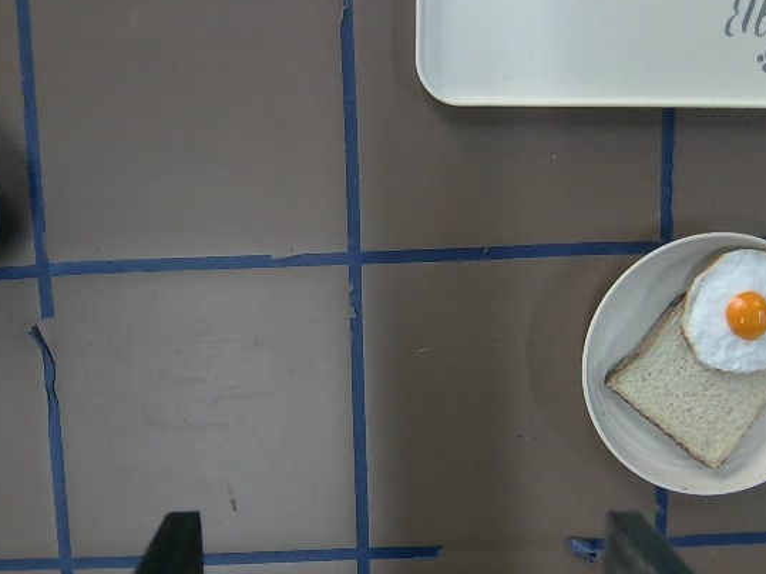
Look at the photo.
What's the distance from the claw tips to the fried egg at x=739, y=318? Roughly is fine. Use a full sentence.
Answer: Measured at the fingertips, my distance to the fried egg at x=739, y=318 is 42 centimetres.
